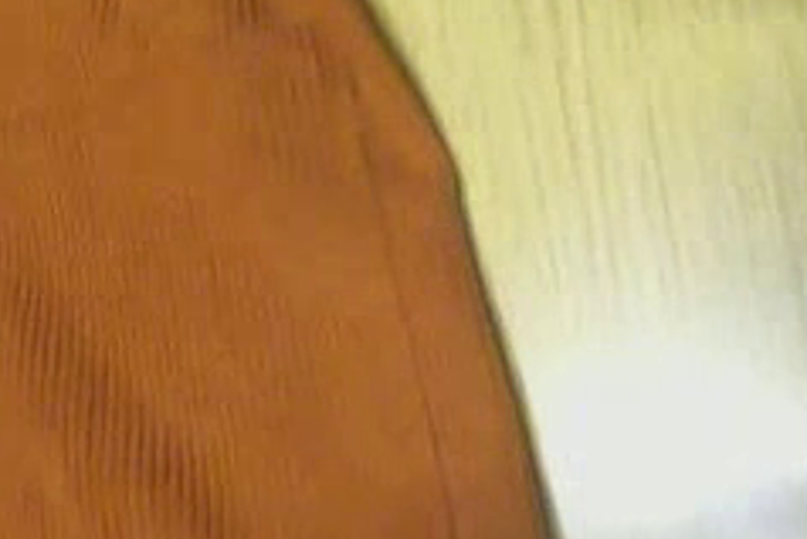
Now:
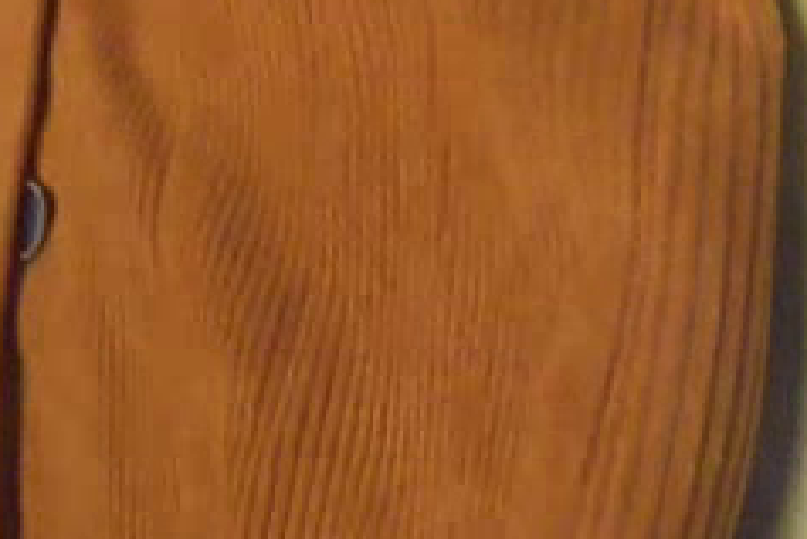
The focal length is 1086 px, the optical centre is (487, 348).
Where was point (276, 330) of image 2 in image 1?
[91, 403]
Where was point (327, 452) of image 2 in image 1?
[148, 487]
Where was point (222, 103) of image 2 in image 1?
[13, 234]
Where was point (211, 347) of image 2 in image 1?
[37, 422]
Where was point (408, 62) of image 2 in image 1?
[174, 200]
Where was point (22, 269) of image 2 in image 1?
out of view
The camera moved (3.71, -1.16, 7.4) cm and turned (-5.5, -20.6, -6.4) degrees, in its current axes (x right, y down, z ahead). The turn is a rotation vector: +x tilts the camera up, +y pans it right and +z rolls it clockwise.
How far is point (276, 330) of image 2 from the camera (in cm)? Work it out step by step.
In image 1: (91, 403)
Lens distortion: too large to triangulate
Estimated depth ≈ 19.4 cm
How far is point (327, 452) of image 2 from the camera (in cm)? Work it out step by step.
In image 1: (148, 487)
Lens distortion: too large to triangulate
Estimated depth ≈ 18.3 cm
